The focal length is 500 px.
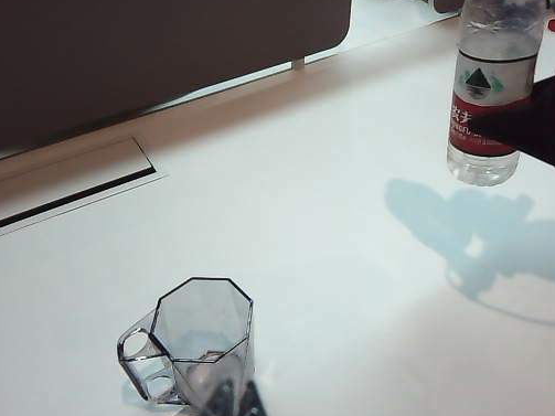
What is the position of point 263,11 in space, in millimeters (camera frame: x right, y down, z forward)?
(-22, -296, 752)

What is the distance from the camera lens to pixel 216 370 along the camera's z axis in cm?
37.9

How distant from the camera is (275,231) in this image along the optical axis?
23.66 inches

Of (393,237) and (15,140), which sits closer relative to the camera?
(393,237)

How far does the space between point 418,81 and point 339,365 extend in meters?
0.550

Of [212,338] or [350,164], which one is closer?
[212,338]

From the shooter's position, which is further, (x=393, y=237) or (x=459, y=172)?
(x=393, y=237)

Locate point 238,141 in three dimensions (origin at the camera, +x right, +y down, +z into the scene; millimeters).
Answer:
(-57, -97, 734)

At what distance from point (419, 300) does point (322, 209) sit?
16.8 centimetres

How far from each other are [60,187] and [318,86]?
1.419 ft

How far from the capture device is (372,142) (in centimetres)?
72.3

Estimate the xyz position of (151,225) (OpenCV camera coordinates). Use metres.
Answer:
(-0.153, 0.021, 0.615)

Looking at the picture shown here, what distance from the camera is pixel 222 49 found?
0.759m

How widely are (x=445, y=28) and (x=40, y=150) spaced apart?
30.33 inches

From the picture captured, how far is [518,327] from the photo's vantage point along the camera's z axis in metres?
0.497

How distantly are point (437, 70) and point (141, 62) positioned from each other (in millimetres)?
498

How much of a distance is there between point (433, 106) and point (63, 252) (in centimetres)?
57.2

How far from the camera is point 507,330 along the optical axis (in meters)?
0.495

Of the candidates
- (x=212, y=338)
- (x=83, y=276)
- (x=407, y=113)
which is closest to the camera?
(x=212, y=338)

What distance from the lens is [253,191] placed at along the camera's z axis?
0.654 metres

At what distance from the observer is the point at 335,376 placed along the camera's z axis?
46.7cm

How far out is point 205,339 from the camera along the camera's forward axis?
1.563 feet

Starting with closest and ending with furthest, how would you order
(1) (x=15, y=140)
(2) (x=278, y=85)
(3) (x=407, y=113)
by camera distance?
(1) (x=15, y=140) → (3) (x=407, y=113) → (2) (x=278, y=85)
